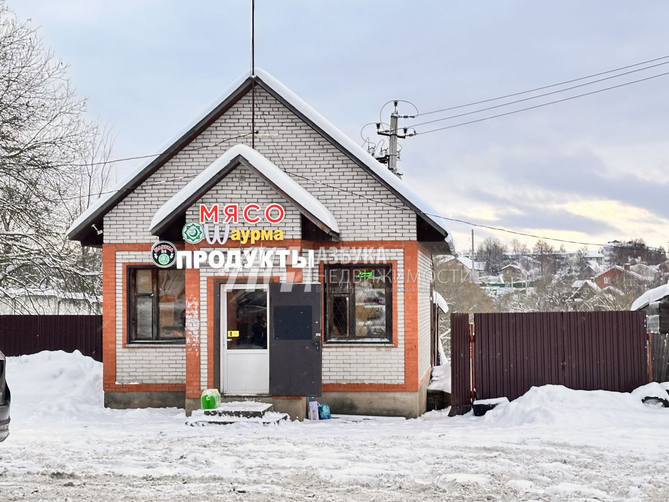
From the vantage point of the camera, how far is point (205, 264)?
13.4m

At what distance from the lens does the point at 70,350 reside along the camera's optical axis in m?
21.0

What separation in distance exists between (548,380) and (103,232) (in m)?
8.55

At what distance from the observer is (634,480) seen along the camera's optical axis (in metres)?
8.02

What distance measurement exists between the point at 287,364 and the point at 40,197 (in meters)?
11.0

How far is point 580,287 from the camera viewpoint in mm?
69538

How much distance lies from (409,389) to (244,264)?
358cm

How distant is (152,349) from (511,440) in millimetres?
6746

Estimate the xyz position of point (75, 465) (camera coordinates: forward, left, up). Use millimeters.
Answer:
(8532, 2776, -2294)

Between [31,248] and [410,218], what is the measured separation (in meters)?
11.3

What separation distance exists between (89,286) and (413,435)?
42.8 feet

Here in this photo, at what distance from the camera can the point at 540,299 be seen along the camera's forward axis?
212 feet

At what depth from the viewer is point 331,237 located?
1369 centimetres

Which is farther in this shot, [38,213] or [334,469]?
[38,213]

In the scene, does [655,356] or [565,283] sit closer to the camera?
[655,356]

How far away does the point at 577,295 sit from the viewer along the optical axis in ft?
206

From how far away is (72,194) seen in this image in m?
22.6

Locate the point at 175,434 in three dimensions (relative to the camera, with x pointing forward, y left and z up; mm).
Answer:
(11097, 2213, -2556)

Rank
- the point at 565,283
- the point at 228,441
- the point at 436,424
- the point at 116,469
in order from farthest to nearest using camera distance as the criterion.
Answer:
the point at 565,283, the point at 436,424, the point at 228,441, the point at 116,469

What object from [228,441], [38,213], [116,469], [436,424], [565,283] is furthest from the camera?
[565,283]

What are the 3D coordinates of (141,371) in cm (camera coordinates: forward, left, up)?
(1429, 345, -216)

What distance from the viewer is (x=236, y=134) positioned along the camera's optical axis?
14.8 metres

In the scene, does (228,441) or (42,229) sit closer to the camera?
(228,441)
